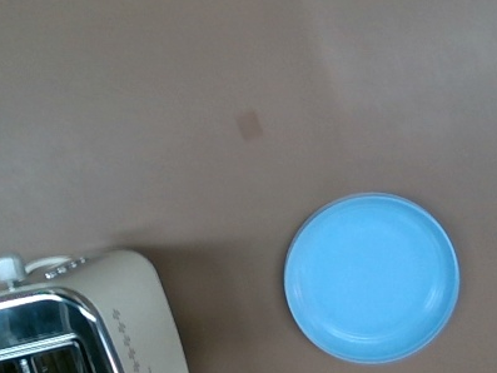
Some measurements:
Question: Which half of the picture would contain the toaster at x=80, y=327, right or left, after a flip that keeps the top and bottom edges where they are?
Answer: Right.

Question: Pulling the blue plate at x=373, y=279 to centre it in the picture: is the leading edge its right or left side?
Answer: Left.

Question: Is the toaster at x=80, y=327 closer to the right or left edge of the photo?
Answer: Left.

